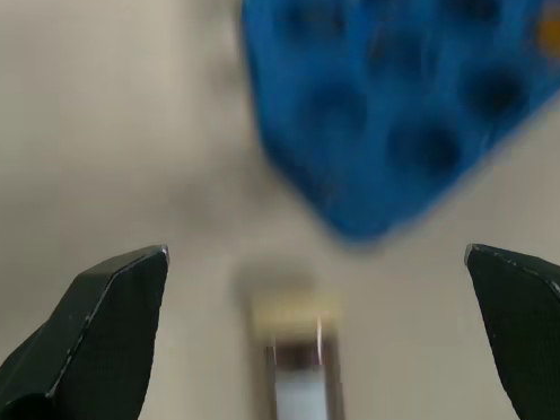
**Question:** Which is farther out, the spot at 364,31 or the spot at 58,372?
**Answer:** The spot at 364,31

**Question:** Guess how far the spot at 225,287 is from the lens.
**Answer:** 18.5 centimeters

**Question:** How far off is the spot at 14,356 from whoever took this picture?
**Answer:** 6.1 centimeters

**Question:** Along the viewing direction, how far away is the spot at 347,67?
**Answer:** 17.8 centimeters

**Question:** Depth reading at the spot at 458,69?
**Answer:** 17.9 centimeters

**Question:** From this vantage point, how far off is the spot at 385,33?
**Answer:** 18.1 centimeters

